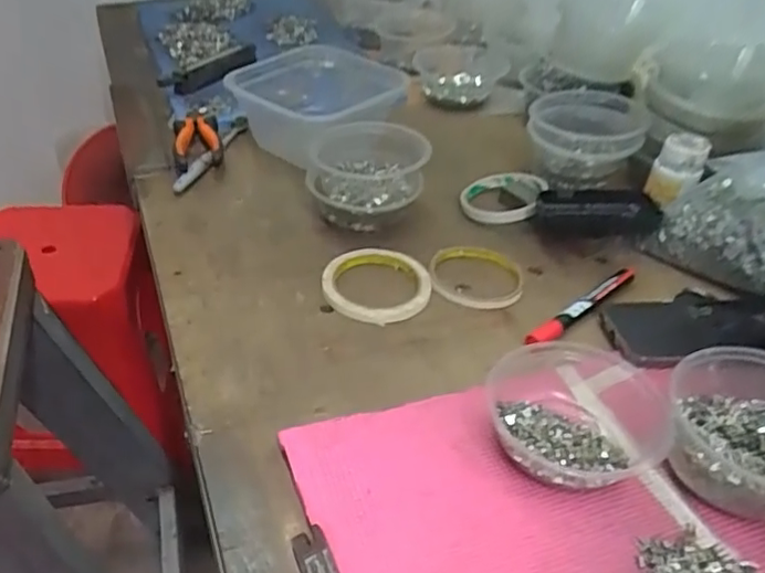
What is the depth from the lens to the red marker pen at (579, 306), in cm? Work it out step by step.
Edge pixels: (528, 344), (634, 271)
Real size across the line of sight ~ 11.1 cm
Size in pixels = sqrt((634 - 528)**2 + (344 - 271)**2) = 129 px
Focal length ~ 670 px
Depth = focal length * real size / size in pixels = 670 * 11.1 / 129 = 57.7 cm
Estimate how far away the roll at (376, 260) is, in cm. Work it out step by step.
Edge pixels: (321, 287), (432, 287)
Real size across the line of sight ~ 10.2 cm
Size in pixels = 432 - 321 = 111 px
Depth = focal length * real size / size in pixels = 670 * 10.2 / 111 = 61.6 cm
